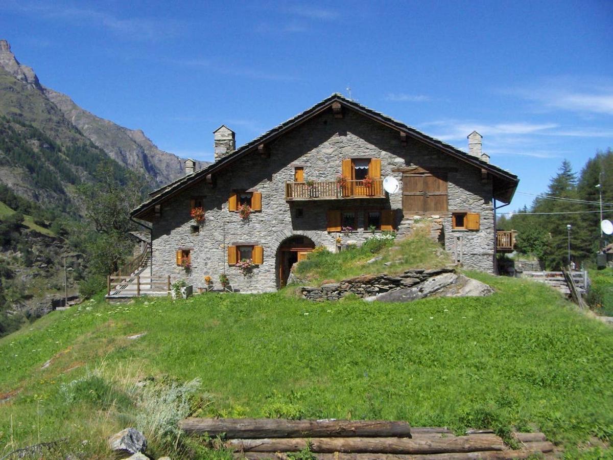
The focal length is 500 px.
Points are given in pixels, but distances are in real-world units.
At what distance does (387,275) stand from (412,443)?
38.4ft

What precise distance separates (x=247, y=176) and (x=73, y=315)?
10.8 metres

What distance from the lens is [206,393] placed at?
885cm

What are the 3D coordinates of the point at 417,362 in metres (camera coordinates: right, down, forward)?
(2.30, 2.74, 10.43)

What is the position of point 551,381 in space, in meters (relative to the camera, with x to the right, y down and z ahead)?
(4.43, 2.74, 9.11)

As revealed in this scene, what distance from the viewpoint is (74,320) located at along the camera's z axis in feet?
69.3

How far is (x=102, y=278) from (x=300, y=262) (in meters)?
28.1

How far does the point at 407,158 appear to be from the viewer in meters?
25.2

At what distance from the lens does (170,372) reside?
1043cm

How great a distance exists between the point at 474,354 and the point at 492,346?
0.69 metres

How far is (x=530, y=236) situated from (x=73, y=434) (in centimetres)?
6250

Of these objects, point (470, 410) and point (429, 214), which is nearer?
point (470, 410)

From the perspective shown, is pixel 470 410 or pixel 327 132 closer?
pixel 470 410

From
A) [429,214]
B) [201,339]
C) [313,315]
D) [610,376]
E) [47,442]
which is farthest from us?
[429,214]

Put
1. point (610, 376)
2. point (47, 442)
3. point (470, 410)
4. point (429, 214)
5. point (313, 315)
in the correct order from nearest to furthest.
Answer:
1. point (47, 442)
2. point (470, 410)
3. point (610, 376)
4. point (313, 315)
5. point (429, 214)

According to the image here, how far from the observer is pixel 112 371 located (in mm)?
9852

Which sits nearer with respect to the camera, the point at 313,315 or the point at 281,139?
the point at 313,315

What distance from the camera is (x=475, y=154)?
1096 inches

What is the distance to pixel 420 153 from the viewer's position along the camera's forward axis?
2506 centimetres

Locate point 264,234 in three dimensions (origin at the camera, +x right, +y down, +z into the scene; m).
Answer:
(-2.14, 0.25, 25.92)

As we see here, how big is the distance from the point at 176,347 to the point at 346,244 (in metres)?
13.5

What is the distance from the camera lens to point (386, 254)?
67.7 ft

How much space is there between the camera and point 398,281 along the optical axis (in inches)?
719
